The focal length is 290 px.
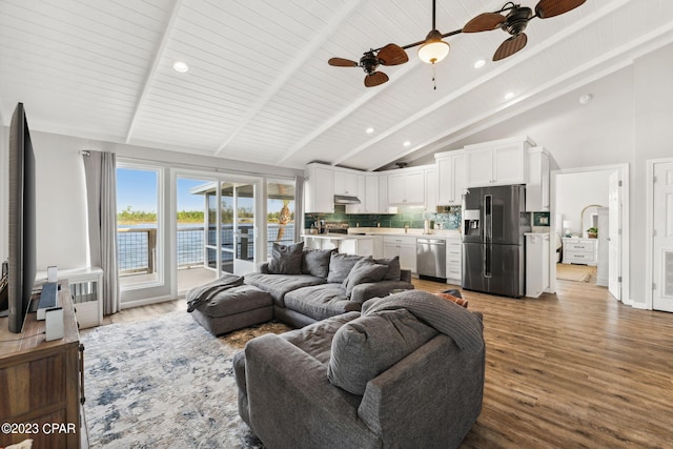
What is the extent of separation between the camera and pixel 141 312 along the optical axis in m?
4.06

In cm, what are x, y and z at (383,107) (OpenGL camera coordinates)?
(77, 191, -475)

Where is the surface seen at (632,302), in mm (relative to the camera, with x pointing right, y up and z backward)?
(4357, -1145, -4262)

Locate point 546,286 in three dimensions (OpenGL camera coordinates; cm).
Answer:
(370, -110, -511)

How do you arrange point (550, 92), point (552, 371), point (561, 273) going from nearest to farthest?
1. point (552, 371)
2. point (550, 92)
3. point (561, 273)

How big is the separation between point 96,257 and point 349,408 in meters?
4.30

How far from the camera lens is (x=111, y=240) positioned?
402cm

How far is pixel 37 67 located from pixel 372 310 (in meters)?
3.83

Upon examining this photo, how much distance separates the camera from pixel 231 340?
3.12m

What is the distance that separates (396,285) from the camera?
10.6ft

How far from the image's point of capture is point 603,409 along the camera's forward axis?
6.61 ft

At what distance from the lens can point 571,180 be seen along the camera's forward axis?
8.48m

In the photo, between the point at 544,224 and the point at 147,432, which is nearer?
the point at 147,432

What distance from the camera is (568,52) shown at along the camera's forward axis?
13.4 feet

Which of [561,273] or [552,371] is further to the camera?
[561,273]

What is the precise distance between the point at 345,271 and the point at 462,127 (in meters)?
4.15

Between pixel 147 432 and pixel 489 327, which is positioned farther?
pixel 489 327

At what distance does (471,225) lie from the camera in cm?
525

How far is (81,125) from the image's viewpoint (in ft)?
12.3

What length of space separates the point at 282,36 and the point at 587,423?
405cm

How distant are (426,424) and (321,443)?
1.54 feet

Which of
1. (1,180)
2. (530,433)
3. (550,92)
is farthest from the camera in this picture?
(550,92)

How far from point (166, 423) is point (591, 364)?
11.5 ft
